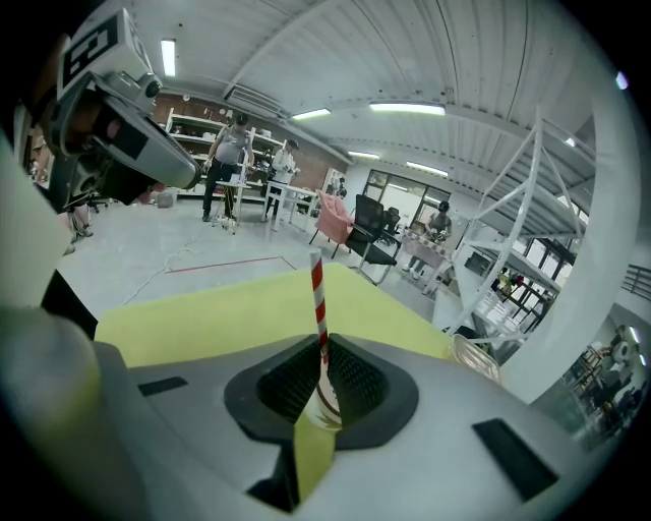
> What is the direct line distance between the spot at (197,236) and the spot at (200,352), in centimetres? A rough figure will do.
It's about 223 cm.
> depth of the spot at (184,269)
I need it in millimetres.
I'd say 1150 mm.
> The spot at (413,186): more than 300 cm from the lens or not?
Yes
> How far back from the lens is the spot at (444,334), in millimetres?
Looks like 336 mm.
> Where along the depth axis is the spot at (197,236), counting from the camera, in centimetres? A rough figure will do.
172 cm.
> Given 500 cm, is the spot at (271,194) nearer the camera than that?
Yes
